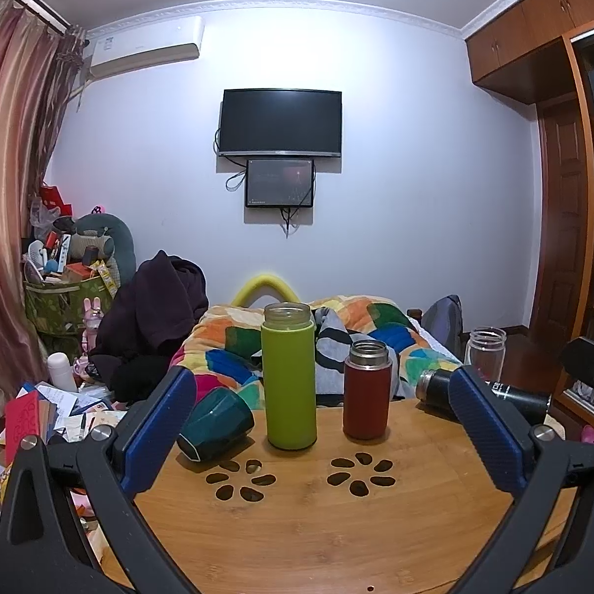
Query: Checking: how far is the round wooden table at [323, 531] from the dark teal cup at [215, 423]?
A) 9 centimetres B) 17 centimetres
Result: B
Query: What gripper opening do I need for the tall green bottle at [289, 383]?
A) 10 centimetres B) 17 centimetres C) 4 centimetres D) 6 centimetres
Result: D
Query: Which of these two is further from the camera: the dark teal cup at [215, 423], the round wooden table at [323, 531]?
A) the round wooden table B) the dark teal cup
Result: B
Query: Determine the distance from the tall green bottle at [289, 383] to the short red flask at [366, 390].
A) 9 centimetres B) 6 centimetres
Result: A
Query: Work out how far the short red flask at [366, 390] is from the camera's viewpoint.
A) 14 centimetres B) 22 centimetres C) 35 centimetres D) 55 centimetres
Result: C
